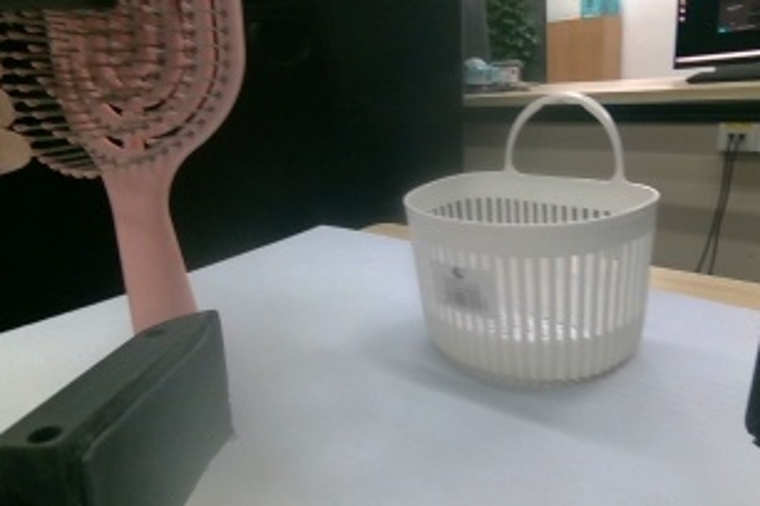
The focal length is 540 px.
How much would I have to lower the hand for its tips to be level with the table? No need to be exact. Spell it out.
one hundred thirty-one millimetres
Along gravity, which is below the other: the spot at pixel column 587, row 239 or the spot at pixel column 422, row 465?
the spot at pixel column 422, row 465
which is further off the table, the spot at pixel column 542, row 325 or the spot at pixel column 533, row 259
the spot at pixel column 533, row 259
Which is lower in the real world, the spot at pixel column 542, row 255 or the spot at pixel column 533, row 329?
the spot at pixel column 533, row 329
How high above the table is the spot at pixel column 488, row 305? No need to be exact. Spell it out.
fifty-two millimetres
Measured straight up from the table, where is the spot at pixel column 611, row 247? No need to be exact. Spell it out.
eighty-two millimetres
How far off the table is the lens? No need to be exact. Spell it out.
one hundred eighty-three millimetres
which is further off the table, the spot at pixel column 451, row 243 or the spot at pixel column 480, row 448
the spot at pixel column 451, row 243
